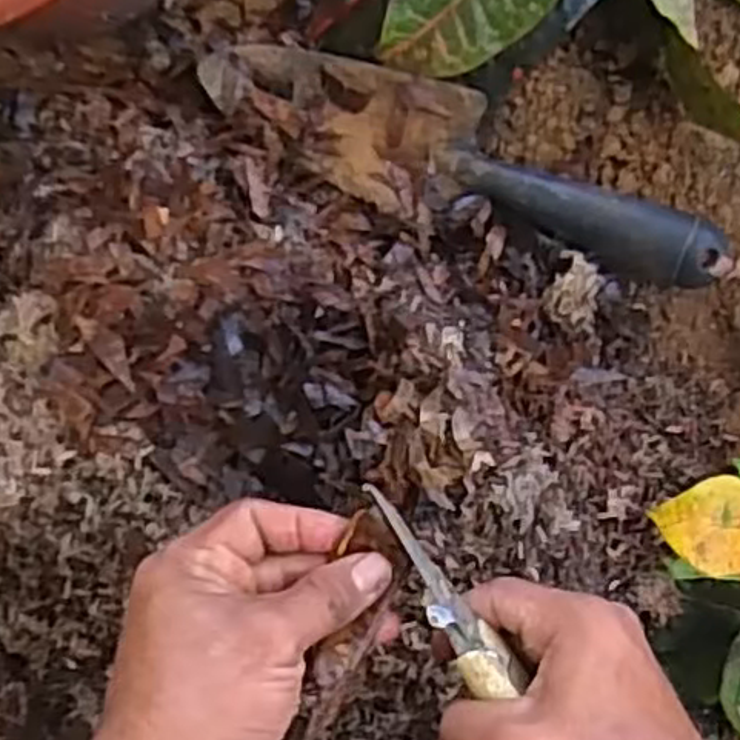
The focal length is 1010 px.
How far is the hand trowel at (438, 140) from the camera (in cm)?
47.8
